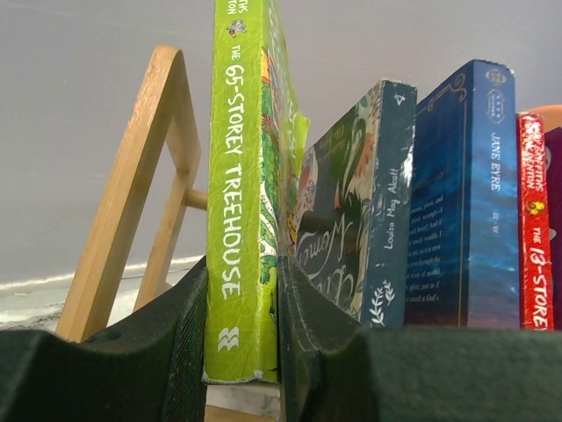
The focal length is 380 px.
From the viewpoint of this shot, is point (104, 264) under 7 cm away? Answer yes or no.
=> no
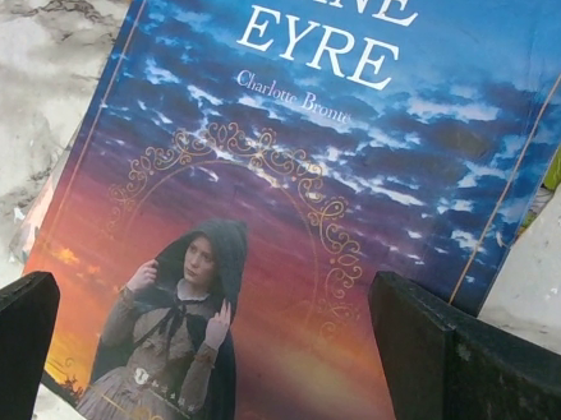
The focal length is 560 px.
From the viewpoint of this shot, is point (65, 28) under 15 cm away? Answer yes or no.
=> no
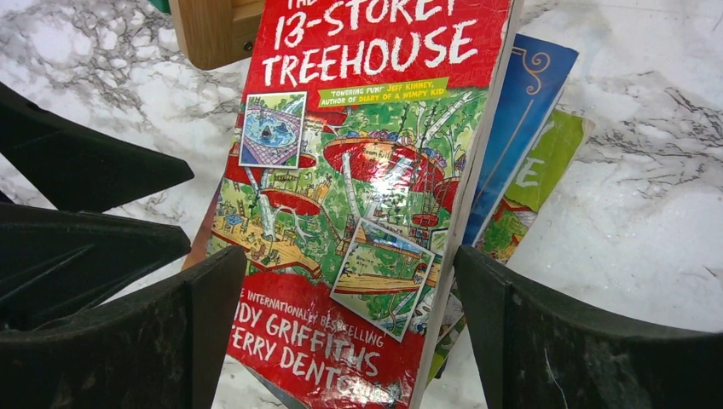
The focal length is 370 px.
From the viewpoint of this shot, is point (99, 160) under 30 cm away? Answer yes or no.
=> yes
